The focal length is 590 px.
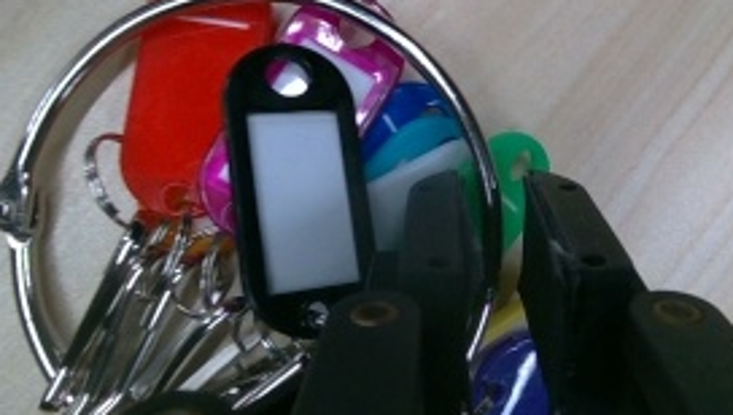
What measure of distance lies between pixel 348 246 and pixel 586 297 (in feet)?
0.133

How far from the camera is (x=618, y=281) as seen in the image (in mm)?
68

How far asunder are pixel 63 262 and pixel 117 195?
0.051 feet

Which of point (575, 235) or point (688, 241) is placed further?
point (688, 241)

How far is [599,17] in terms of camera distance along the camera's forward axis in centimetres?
11.7

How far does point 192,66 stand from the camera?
0.104 meters

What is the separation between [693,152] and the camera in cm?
12.2

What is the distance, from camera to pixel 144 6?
4.06 inches

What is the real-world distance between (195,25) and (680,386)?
92 millimetres

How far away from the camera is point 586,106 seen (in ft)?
0.390

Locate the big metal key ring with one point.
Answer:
(47,117)

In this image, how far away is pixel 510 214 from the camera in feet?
0.314

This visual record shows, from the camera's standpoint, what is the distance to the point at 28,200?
0.110m

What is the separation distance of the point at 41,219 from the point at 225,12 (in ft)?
0.164

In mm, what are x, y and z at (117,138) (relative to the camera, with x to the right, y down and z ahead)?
(-45, -13, 112)

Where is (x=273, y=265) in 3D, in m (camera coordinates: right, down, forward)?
(-0.014, 0.009, 0.093)

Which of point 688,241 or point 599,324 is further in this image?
point 688,241
